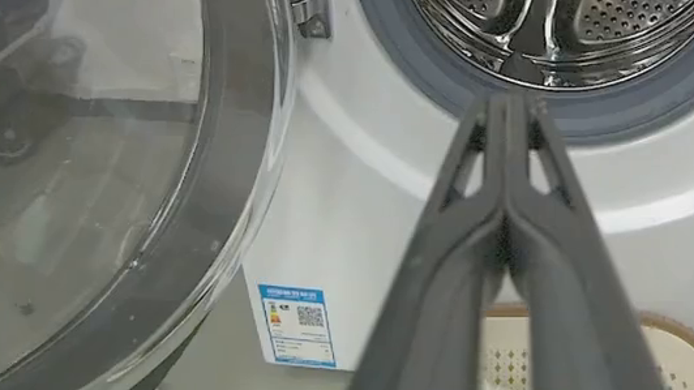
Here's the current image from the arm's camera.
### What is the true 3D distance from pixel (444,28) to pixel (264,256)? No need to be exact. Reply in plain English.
Roughly 28 cm in a straight line.

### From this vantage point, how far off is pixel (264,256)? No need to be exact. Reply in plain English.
67 cm, roughly.

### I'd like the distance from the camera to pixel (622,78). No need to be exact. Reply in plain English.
50 cm from the camera.

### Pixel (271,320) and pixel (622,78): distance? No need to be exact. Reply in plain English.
Estimated: 43 cm.

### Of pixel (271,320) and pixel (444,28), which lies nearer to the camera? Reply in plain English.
That's pixel (444,28).

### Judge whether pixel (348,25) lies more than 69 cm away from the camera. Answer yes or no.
No

